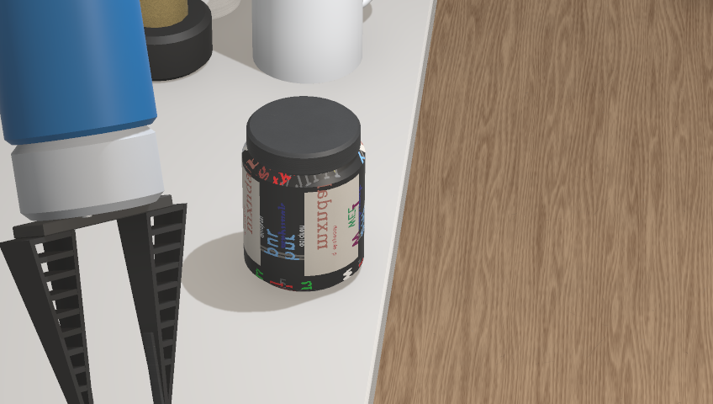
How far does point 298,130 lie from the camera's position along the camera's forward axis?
1381mm

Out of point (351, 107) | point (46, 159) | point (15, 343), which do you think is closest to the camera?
point (46, 159)

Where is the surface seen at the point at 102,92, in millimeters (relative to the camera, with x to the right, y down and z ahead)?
(-118, -51, 1108)

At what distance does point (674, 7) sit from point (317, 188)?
164.1 cm

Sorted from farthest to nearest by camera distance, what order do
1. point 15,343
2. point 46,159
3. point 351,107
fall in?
point 351,107, point 15,343, point 46,159

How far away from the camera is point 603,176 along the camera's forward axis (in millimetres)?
2624

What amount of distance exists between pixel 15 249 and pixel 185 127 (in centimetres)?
47.0

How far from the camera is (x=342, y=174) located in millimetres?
1375

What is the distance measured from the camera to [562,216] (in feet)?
8.39

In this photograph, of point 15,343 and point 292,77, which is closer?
point 15,343

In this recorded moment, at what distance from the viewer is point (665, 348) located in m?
2.37

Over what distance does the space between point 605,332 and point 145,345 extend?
49.99 inches

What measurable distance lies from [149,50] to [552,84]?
1245 mm

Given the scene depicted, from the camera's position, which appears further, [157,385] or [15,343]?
[15,343]

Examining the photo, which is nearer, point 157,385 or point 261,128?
point 157,385

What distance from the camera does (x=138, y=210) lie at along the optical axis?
3.793ft

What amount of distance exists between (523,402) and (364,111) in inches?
30.29

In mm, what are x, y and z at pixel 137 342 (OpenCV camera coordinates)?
(-127, 82, 1373)

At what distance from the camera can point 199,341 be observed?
54.15 inches

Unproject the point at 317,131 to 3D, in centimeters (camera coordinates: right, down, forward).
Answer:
(-2.3, -4.1, 138.0)

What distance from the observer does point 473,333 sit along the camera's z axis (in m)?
2.38

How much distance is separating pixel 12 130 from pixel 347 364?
31.2 cm

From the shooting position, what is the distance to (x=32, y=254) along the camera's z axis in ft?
3.60
